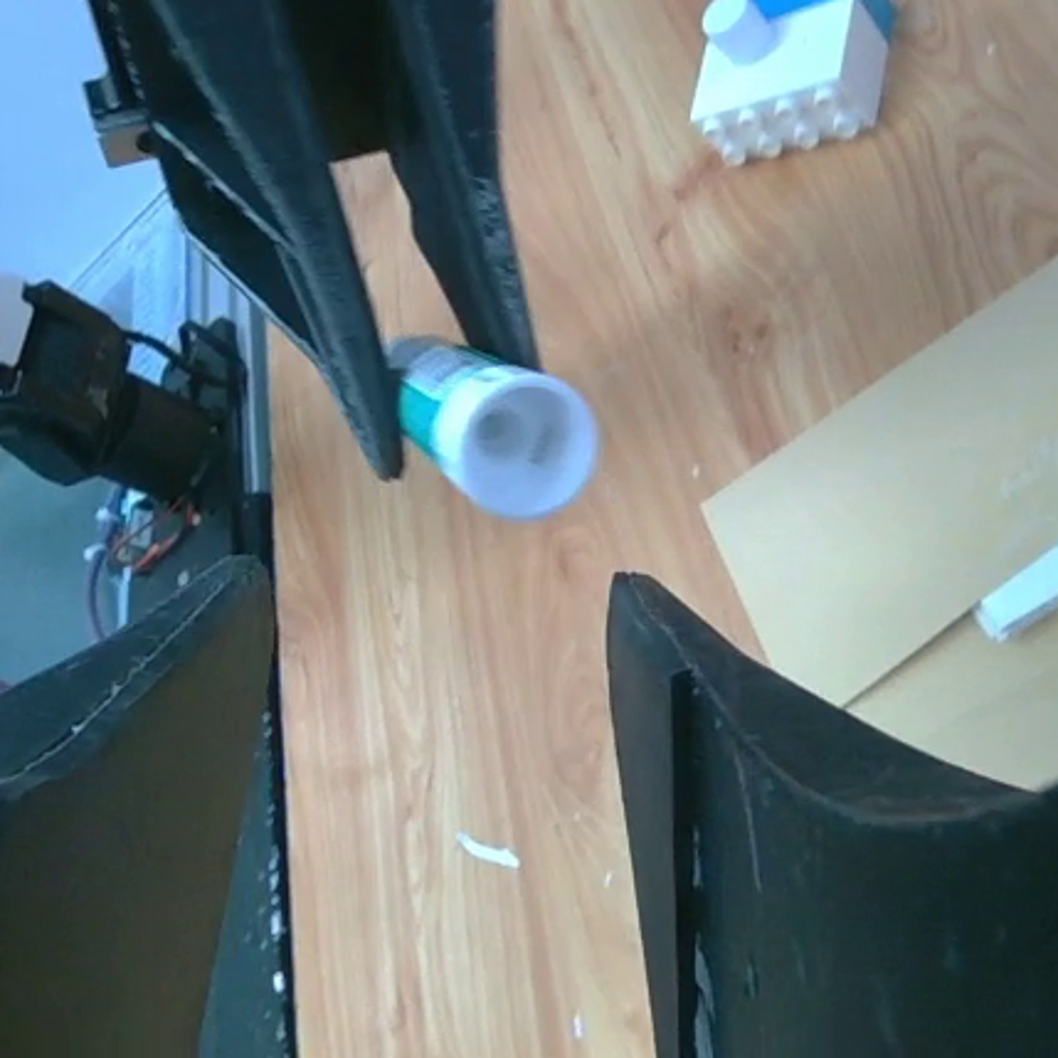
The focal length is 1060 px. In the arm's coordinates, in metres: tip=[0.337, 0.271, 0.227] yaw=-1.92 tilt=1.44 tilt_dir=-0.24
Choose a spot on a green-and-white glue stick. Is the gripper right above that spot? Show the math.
Green-and-white glue stick: pixel (499, 422)
Where the gripper would land: (949, 825)
Gap right in the image ≈ 0.019 m, after correcting for the viewing angle (in raw pixels, the point is left of the landing spot)
Gap up in the image ≈ 0.014 m
Image right, in the arm's axes = (cos(yaw), sin(yaw)) = (cos(-1.92), sin(-1.92)) = (-0.342, -0.940)
Image up, in the arm's axes = (-sin(yaw), cos(yaw)) = (0.940, -0.342)
Move = gap right * image right + gap up * image up = 0.019 * (-0.342, -0.940) + 0.014 * (0.940, -0.342) = (0.007, -0.023) m
Target = tip + move = (0.337, 0.271) + (0.007, -0.023) = (0.344, 0.248) m
Length of the move = sqrt(0.007^2 + (-0.023)^2) = 0.024 m
Lined up (within 0.02 m)? 0.024 >= 0.02, so no
